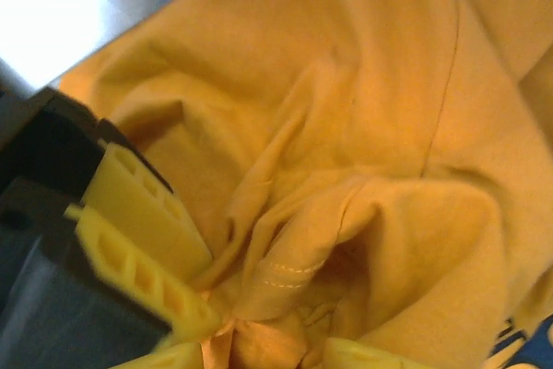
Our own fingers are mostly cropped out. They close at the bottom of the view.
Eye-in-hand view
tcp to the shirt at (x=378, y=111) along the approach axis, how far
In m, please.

approximately 0.072m

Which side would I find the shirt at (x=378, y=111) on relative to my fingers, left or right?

right

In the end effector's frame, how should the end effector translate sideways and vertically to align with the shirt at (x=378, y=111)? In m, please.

0.045m to the right; 0.052m up

